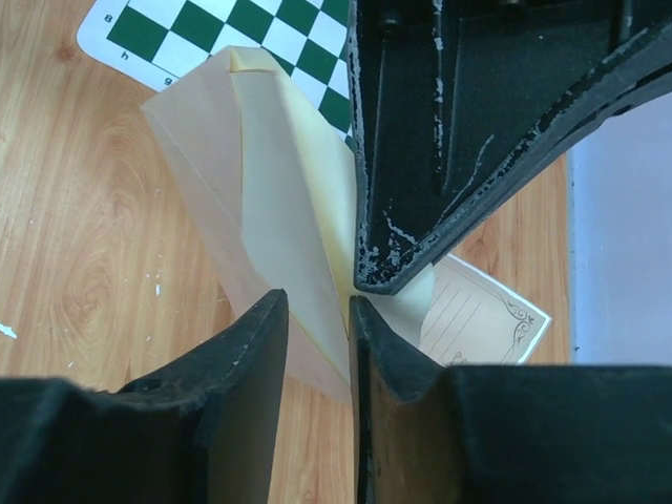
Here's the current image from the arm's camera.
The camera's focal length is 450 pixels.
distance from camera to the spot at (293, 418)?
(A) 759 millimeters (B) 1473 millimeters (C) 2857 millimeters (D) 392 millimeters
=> D
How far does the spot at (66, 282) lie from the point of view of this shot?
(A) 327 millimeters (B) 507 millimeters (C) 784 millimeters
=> A
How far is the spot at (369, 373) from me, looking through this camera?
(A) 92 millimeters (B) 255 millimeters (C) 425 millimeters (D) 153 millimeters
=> A
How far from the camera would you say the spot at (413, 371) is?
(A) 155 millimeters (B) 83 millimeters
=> B
